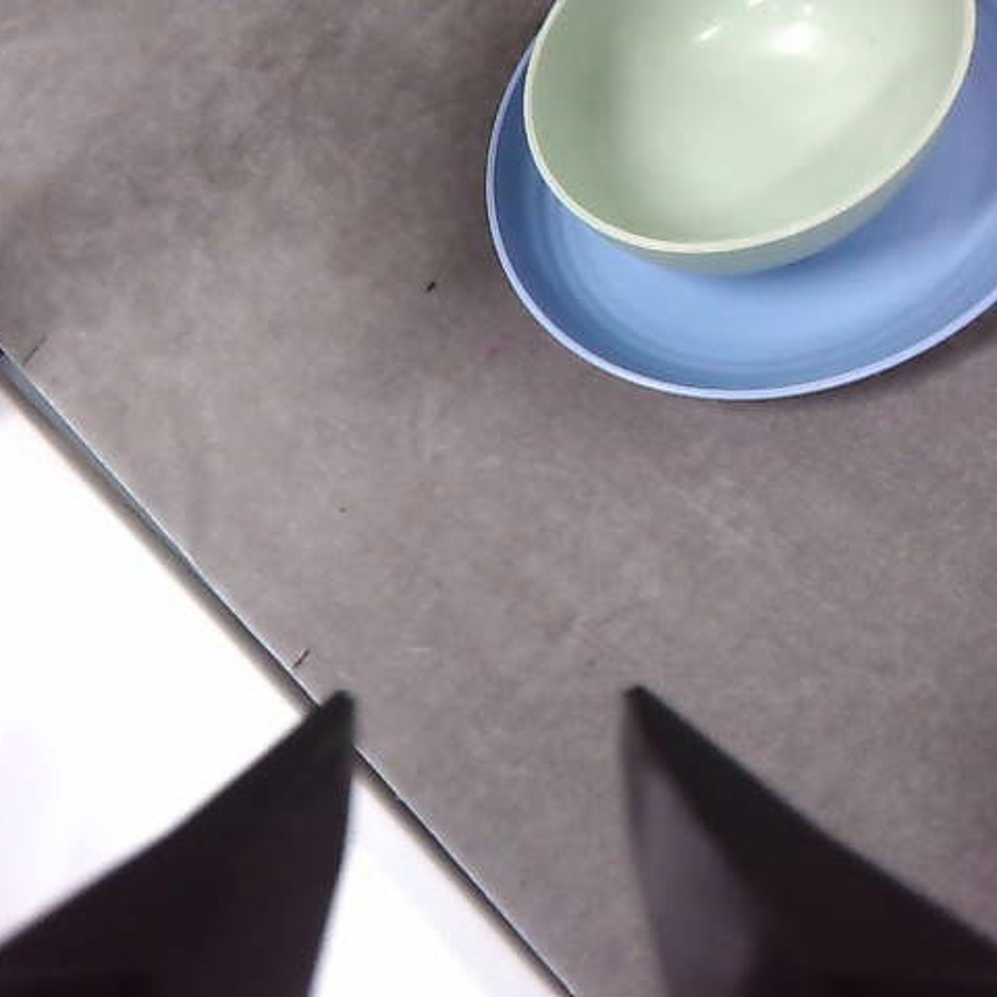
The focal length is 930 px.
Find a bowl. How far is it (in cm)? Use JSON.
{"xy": [723, 136], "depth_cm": 35.0}
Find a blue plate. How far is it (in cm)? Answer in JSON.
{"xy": [838, 316], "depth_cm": 31.7}
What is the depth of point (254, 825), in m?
0.087
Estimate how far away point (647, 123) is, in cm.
35.6
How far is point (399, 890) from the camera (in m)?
0.322
